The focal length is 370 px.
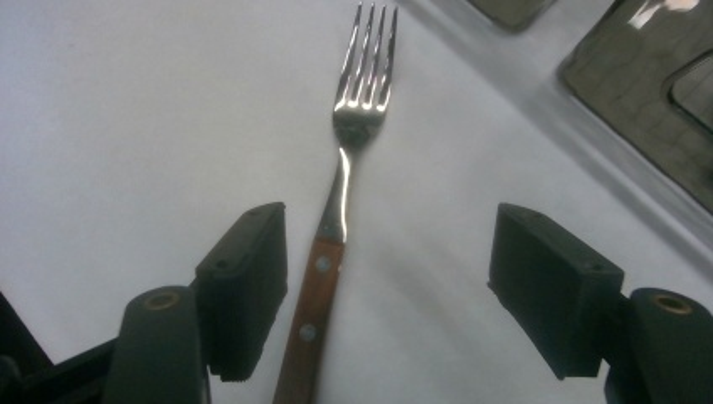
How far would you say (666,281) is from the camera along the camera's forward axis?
0.503 feet

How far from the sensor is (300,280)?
0.157m

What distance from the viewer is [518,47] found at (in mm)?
177

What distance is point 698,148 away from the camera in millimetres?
156

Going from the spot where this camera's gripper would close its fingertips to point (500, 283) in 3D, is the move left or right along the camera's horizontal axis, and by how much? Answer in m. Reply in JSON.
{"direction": "right", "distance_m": 0.029}

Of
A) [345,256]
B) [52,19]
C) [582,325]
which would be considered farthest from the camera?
[52,19]

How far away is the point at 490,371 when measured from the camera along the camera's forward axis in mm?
147

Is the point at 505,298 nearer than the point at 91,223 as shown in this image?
Yes

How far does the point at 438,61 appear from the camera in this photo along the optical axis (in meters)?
0.177

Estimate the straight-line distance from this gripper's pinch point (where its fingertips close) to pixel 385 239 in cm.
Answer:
4.8

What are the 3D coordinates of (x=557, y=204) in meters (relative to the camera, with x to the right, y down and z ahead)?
(0.089, 0.001, 0.161)

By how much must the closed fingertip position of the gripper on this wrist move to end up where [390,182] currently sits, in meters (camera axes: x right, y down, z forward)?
(0.007, -0.015, 0.052)

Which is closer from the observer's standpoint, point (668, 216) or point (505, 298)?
point (505, 298)

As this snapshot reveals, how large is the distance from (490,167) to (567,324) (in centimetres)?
10.5

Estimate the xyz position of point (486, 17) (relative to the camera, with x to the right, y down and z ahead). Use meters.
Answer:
(0.065, -0.091, 0.180)

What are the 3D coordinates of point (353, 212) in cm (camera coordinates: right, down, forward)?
(-0.1, 0.5, 16.2)

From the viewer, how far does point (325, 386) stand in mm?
148

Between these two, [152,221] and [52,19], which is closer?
[152,221]

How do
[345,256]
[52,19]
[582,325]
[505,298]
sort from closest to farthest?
[582,325], [505,298], [345,256], [52,19]

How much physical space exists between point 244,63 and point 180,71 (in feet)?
0.103

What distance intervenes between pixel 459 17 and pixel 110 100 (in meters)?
0.176

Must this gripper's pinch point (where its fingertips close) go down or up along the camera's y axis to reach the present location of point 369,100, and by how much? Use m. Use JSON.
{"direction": "up", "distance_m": 0.055}

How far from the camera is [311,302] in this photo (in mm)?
149

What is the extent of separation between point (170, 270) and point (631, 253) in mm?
199

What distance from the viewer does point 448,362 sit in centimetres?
14.9

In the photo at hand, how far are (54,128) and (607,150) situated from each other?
0.259 meters

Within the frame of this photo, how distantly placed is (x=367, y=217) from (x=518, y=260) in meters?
0.082
